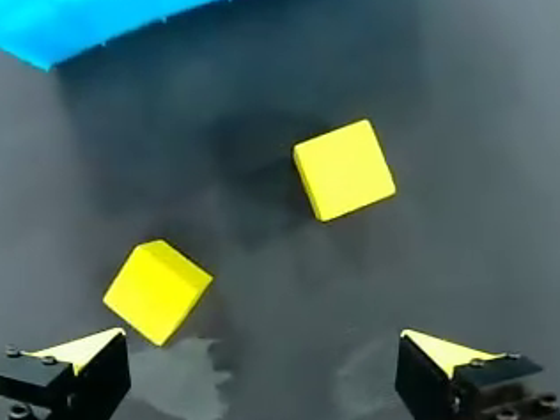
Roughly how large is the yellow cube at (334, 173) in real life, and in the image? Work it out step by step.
Real size ≈ 3.1 cm
Edges: (305, 185), (381, 155)
Size in the image = √((381 - 305)² + (185 - 155)²) = 82 px
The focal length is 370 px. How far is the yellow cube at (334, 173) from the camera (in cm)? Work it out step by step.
Distance = focal length × real size / size in the image = 370 × 3.1 / 82 = 14.0 cm
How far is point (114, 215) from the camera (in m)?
0.171
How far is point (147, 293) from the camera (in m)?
0.140
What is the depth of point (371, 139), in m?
0.134
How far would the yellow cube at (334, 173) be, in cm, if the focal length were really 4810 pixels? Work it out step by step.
Distance = focal length × real size / size in the image = 4810 × 3.1 / 82 = 181.8 cm
